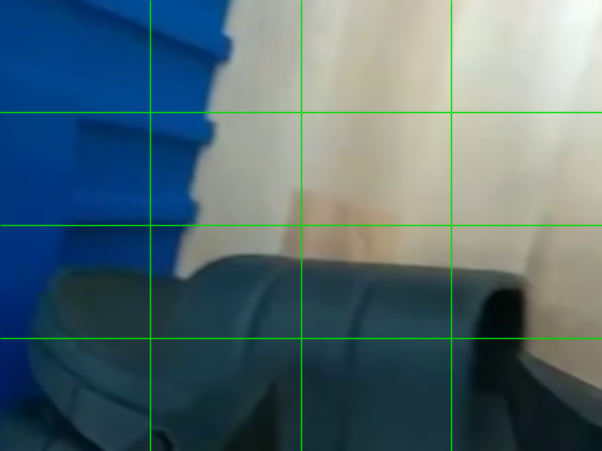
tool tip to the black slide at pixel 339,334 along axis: 14 millimeters
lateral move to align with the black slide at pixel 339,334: 11 millimeters left
